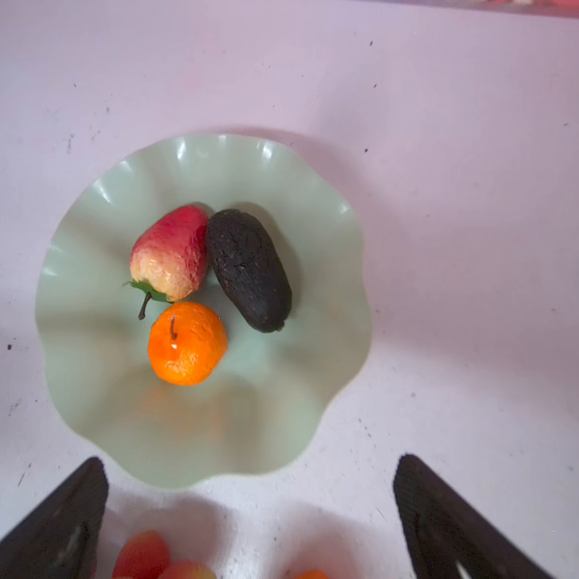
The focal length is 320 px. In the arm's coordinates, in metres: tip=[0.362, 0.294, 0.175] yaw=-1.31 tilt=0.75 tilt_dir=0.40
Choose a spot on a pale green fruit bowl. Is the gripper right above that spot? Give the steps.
Pale green fruit bowl: pixel (233, 425)
Spot straight below the gripper: (267, 427)
Offset right in the image ≈ -0.023 m
Offset up in the image ≈ 0.000 m
Image right, in the arm's axes = (cos(yaw), sin(yaw)) = (cos(-1.31), sin(-1.31)) = (0.258, -0.966)
Image up, in the arm's axes = (-sin(yaw), cos(yaw)) = (0.966, 0.258)
Move = offset right × image right + offset up × image up = -0.023 × (0.258, -0.966) + 0.000 × (0.966, 0.258) = (-0.006, 0.022) m
Goal = tip + move = (0.362, 0.294) + (-0.006, 0.022) = (0.356, 0.316) m
Length of the move = √((-0.006)² + 0.022²) = 0.023 m
Lined up (within 0.02 m)? 0.023 ≥ 0.02, so no
